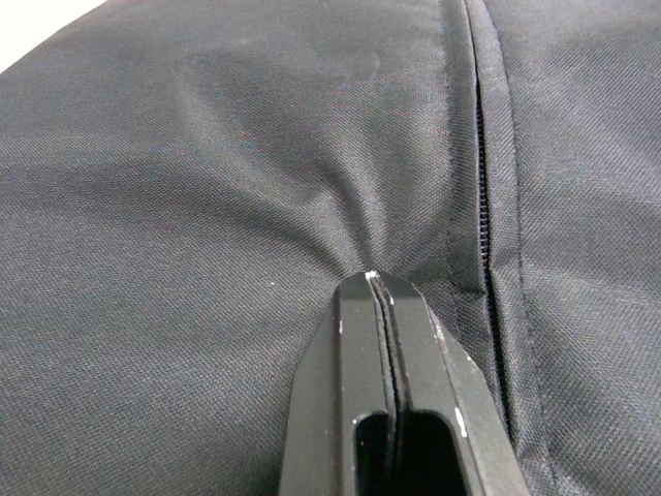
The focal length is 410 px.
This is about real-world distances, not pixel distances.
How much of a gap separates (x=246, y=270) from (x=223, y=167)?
3.1 cm

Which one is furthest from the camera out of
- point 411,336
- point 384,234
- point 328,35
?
point 328,35

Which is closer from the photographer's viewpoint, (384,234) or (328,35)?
(384,234)

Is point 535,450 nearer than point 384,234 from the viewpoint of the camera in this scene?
Yes

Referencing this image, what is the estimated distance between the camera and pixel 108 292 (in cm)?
9.8

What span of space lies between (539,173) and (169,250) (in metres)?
0.10

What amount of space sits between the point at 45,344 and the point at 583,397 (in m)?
0.11

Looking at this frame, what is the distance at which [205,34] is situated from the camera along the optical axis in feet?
0.50

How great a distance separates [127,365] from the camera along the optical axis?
0.09m

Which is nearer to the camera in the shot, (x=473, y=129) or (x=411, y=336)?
(x=411, y=336)

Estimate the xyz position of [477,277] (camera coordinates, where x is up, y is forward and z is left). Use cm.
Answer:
(-0.7, 9.1, -3.3)

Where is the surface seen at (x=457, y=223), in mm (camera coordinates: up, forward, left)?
(6, 97, -30)

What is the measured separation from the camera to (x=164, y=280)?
10.0 cm

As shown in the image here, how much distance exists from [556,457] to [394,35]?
0.13 metres

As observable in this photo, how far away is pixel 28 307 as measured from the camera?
0.10 m

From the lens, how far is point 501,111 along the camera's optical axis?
0.11 metres

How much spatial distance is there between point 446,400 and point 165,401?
5.6cm

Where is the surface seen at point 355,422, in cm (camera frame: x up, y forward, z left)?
(-2.5, 5.7, -0.4)

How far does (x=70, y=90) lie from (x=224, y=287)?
101 mm

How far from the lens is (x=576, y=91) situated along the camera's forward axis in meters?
0.12

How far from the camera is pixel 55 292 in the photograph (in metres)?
0.10

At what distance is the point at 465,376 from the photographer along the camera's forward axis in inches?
2.58

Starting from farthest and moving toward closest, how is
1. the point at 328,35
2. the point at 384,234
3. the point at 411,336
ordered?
1. the point at 328,35
2. the point at 384,234
3. the point at 411,336
